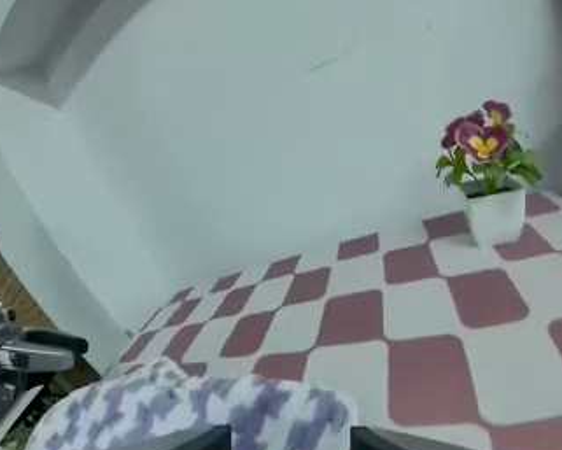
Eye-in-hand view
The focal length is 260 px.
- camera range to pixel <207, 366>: 0.288 meters
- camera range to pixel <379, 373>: 0.184 meters
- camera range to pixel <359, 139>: 0.438 meters
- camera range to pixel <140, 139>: 0.550 meters
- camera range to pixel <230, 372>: 0.262 meters
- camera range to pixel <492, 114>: 0.233 meters
